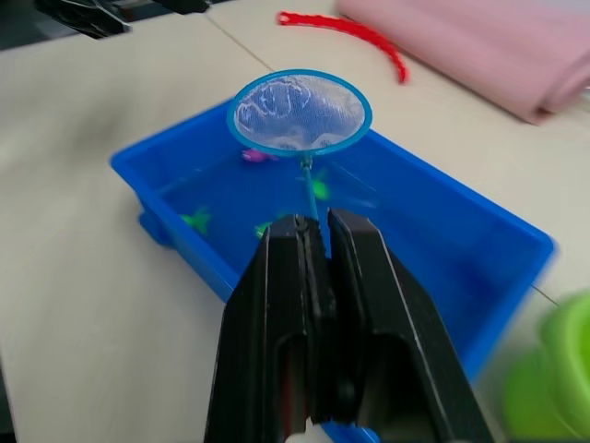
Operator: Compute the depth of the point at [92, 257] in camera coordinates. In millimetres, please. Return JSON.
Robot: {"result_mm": 324}
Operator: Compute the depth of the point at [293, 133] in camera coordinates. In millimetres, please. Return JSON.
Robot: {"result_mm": 186}
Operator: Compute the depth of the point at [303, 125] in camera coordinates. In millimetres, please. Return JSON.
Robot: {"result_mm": 188}
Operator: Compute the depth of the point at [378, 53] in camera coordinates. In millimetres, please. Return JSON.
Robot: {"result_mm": 588}
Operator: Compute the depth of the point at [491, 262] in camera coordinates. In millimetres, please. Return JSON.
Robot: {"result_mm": 271}
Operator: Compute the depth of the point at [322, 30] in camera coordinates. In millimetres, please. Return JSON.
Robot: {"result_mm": 629}
